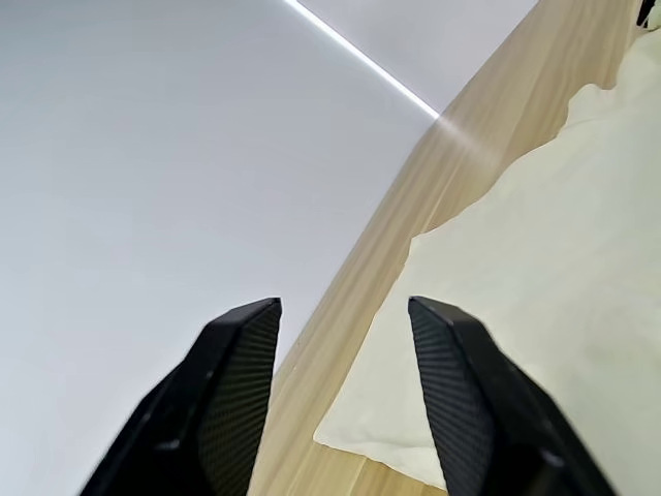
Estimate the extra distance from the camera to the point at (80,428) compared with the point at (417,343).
41.1 centimeters
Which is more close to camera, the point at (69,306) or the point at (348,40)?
the point at (69,306)
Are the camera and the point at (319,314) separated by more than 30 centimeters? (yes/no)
yes
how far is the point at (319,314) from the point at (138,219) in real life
39.6 centimeters
